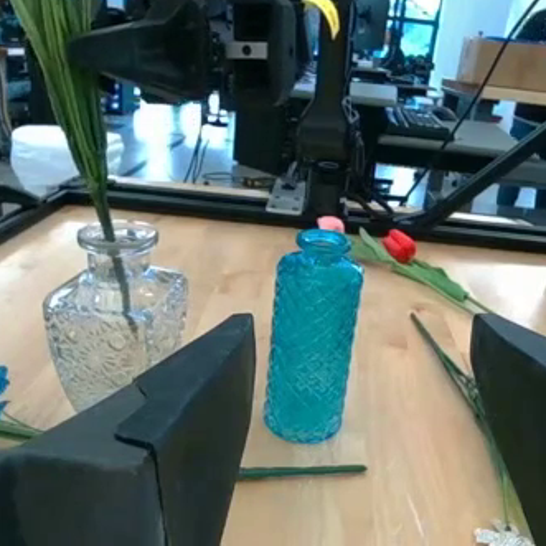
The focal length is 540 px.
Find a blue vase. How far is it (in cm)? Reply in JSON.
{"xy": [317, 274], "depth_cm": 31.0}
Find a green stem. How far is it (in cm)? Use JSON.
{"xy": [317, 470], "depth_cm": 32.4}
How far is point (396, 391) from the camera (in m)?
0.42
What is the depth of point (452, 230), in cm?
78.4
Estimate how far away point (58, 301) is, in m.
0.30
